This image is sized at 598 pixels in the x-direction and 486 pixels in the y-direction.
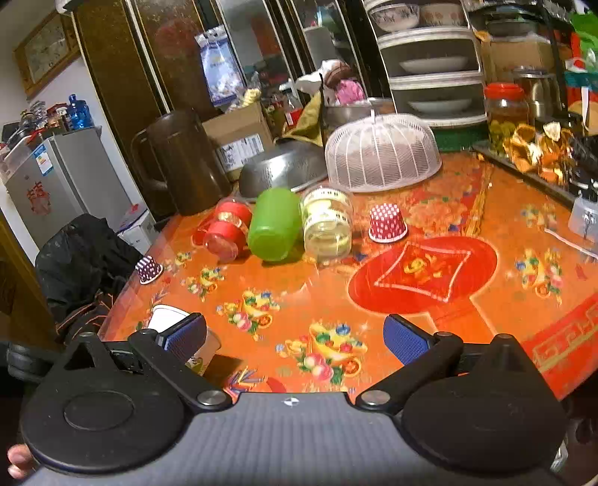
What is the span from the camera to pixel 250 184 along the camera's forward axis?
59.3 cm

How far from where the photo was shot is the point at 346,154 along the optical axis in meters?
0.434

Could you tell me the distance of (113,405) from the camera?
0.145 ft

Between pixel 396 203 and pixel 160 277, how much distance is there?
0.399 meters

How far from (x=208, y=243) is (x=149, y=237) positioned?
1.049m

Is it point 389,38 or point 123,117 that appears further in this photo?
point 123,117

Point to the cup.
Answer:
[168, 322]

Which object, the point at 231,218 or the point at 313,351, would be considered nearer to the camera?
the point at 313,351

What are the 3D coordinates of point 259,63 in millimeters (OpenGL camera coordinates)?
(-152, 804, -999)

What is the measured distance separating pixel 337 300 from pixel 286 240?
10.2 centimetres

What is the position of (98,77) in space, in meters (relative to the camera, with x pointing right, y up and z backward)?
(-0.929, 0.821, -0.880)

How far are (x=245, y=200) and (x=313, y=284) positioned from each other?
33.9 centimetres

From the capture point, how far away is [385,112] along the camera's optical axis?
2.145 ft

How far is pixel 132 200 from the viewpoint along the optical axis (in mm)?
1680

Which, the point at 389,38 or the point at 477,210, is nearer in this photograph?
the point at 477,210

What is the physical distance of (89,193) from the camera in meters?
1.221

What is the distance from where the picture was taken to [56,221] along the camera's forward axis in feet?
3.605

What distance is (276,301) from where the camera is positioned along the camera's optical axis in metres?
0.300
